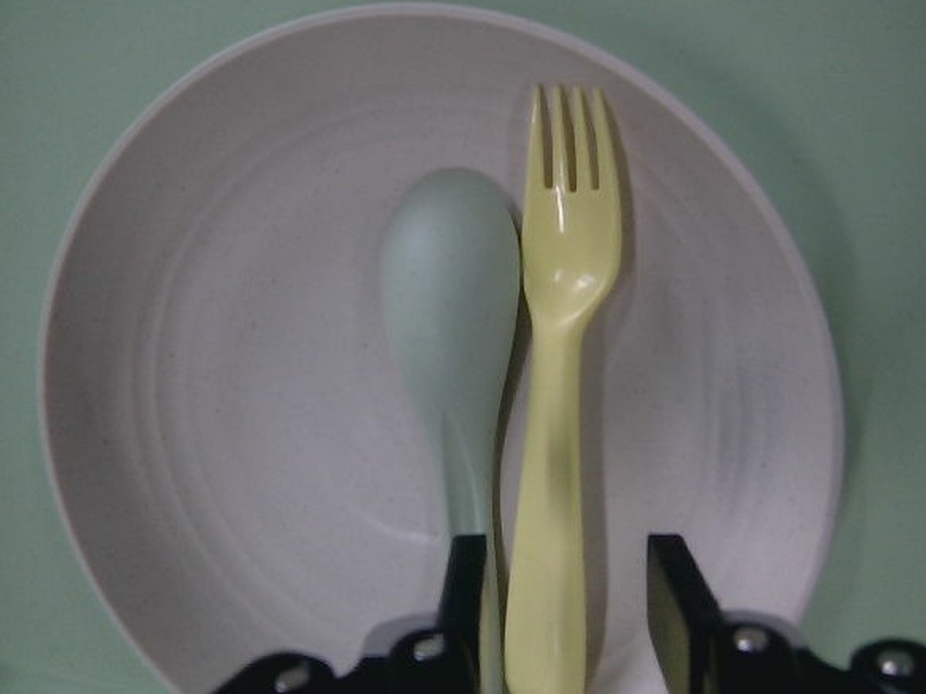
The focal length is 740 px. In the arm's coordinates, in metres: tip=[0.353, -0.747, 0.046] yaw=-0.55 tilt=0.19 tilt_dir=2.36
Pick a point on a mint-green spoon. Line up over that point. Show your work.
Mint-green spoon: pixel (450, 258)
Going straight down, the gripper lands at: (577, 543)
Offset right in the picture: about -0.028 m
Offset up in the picture: about 0.071 m
Picture right, in the arm's axes = (cos(yaw), sin(yaw)) = (cos(-0.55), sin(-0.55)) = (0.853, -0.523)
Picture up, in the arm's axes = (-sin(yaw), cos(yaw)) = (0.523, 0.853)
Move = offset right * picture right + offset up * picture up = -0.028 * (0.853, -0.523) + 0.071 * (0.523, 0.853) = (0.013, 0.075) m
Goal = tip + move = (0.353, -0.747) + (0.013, 0.075) = (0.366, -0.672) m
Length of the move = sqrt(0.013^2 + 0.075^2) = 0.076 m
Lined up before the move (within 0.02 m)? 0.076 >= 0.02, so no
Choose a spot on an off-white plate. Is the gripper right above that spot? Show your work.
Off-white plate: pixel (245, 478)
Going straight down, the gripper lands at: (577, 543)
Offset right in the picture: about -0.096 m
Offset up in the picture: about 0.011 m
Picture right, in the arm's axes = (cos(yaw), sin(yaw)) = (cos(-0.55), sin(-0.55)) = (0.853, -0.523)
Picture up, in the arm's axes = (-sin(yaw), cos(yaw)) = (0.523, 0.853)
Move = offset right * picture right + offset up * picture up = -0.096 * (0.853, -0.523) + 0.011 * (0.523, 0.853) = (-0.076, 0.060) m
Goal = tip + move = (0.353, -0.747) + (-0.076, 0.060) = (0.277, -0.687) m
Length of the move = sqrt((-0.076)^2 + 0.060^2) = 0.097 m
Lined up (within 0.02 m)? 0.097 >= 0.02, so no
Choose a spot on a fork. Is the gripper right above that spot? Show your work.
Fork: pixel (569, 213)
Going straight down, the gripper lands at: (577, 543)
Offset right in the picture: about 0.000 m
Offset up in the picture: about 0.081 m
Picture right, in the arm's axes = (cos(yaw), sin(yaw)) = (cos(-0.55), sin(-0.55)) = (0.853, -0.523)
Picture up, in the arm's axes = (-sin(yaw), cos(yaw)) = (0.523, 0.853)
Move = offset right * picture right + offset up * picture up = 0.000 * (0.853, -0.523) + 0.081 * (0.523, 0.853) = (0.042, 0.069) m
Goal = tip + move = (0.353, -0.747) + (0.042, 0.069) = (0.395, -0.678) m
Length of the move = sqrt(0.042^2 + 0.069^2) = 0.081 m
Lined up (within 0.02 m)? 0.081 >= 0.02, so no
